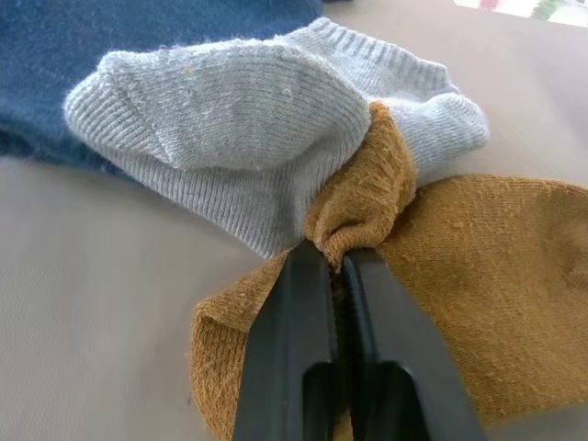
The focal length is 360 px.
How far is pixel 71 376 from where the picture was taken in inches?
3.44

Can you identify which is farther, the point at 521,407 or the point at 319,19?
the point at 319,19

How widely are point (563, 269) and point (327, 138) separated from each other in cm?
9.2

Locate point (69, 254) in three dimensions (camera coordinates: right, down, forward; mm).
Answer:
(-62, 9, 100)

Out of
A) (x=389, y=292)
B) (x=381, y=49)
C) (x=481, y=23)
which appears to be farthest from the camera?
(x=481, y=23)

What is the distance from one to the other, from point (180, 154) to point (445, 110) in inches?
3.44

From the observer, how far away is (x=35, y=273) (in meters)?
0.096

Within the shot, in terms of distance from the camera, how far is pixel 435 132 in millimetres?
109

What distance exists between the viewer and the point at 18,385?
0.277 ft

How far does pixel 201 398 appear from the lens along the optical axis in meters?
0.085

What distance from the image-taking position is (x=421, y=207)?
11.0 centimetres

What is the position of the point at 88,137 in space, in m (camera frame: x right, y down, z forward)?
(-0.043, -0.018, 0.075)

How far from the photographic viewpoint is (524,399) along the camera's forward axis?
0.271ft

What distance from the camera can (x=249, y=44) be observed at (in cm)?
7.1

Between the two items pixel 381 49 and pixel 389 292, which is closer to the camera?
pixel 389 292

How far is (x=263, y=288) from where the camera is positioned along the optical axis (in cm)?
8.8

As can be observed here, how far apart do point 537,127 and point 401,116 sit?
110mm

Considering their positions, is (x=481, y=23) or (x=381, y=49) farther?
(x=481, y=23)

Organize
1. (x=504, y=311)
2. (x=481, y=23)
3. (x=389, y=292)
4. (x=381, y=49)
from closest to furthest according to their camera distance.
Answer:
(x=389, y=292), (x=504, y=311), (x=381, y=49), (x=481, y=23)

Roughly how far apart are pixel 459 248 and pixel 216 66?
80 millimetres

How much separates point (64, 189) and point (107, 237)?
20mm

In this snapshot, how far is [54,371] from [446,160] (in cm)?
12.3

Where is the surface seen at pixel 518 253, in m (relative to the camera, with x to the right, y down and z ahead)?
(0.068, 0.009, 0.108)
